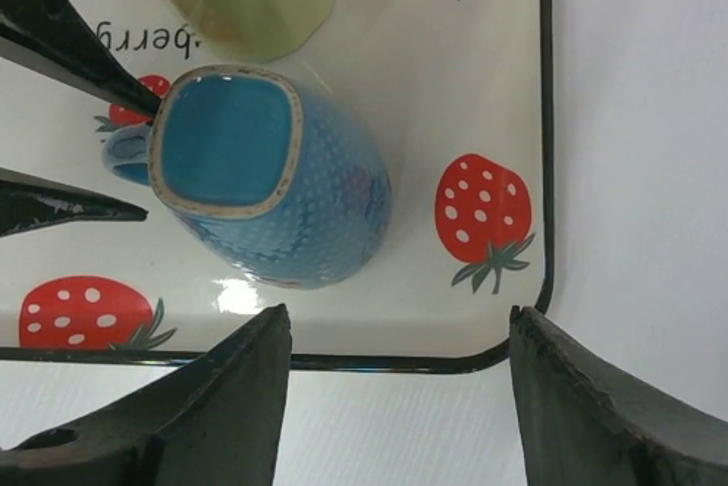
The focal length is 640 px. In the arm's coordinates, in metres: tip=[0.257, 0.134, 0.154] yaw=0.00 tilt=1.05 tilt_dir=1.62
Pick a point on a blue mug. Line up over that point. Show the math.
Blue mug: at (254, 157)
Going straight down, the gripper lands at: (429, 333)
Offset right in the picture ≈ -0.049 m
Offset up in the picture ≈ 0.052 m
Picture right, in the arm's axes = (cos(yaw), sin(yaw)) = (cos(0.00), sin(0.00)) = (1.000, 0.000)
Picture up, in the arm's axes = (-sin(yaw), cos(yaw)) = (0.000, 1.000)
Move = offset right × picture right + offset up × picture up = -0.049 × (1.000, 0.000) + 0.052 × (0.000, 1.000) = (-0.049, 0.052) m
New position = tip + move = (0.257, 0.134) + (-0.049, 0.052) = (0.208, 0.186) m
Distance to move = √((-0.049)² + 0.052²) = 0.071 m
Lined up already (within 0.02 m)? 0.071 ≥ 0.02, so no
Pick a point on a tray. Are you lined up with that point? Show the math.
Tray: at (81, 292)
Going straight down, the gripper lands at: (429, 333)
Offset right in the picture ≈ -0.169 m
Offset up in the picture ≈ 0.019 m
Picture right, in the arm's axes = (cos(yaw), sin(yaw)) = (cos(0.00), sin(0.00)) = (1.000, 0.000)
Picture up, in the arm's axes = (-sin(yaw), cos(yaw)) = (0.000, 1.000)
Move = offset right × picture right + offset up × picture up = -0.169 × (1.000, 0.000) + 0.019 × (0.000, 1.000) = (-0.169, 0.019) m
New position = tip + move = (0.257, 0.134) + (-0.169, 0.019) = (0.088, 0.153) m
Distance to move = √((-0.169)² + 0.019²) = 0.170 m
Lined up (within 0.02 m)? 0.170 ≥ 0.02, so no
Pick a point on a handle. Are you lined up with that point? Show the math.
Handle: at (125, 153)
Going straight down, the gripper lands at: (429, 333)
Offset right in the picture ≈ -0.121 m
Offset up in the picture ≈ 0.072 m
Picture right, in the arm's axes = (cos(yaw), sin(yaw)) = (cos(0.00), sin(0.00)) = (1.000, 0.000)
Picture up, in the arm's axes = (-sin(yaw), cos(yaw)) = (0.000, 1.000)
Move = offset right × picture right + offset up × picture up = -0.121 × (1.000, 0.000) + 0.072 × (0.000, 1.000) = (-0.121, 0.072) m
New position = tip + move = (0.257, 0.134) + (-0.121, 0.072) = (0.136, 0.206) m
Distance to move = √((-0.121)² + 0.072²) = 0.141 m
Lined up (within 0.02 m)? 0.141 ≥ 0.02, so no
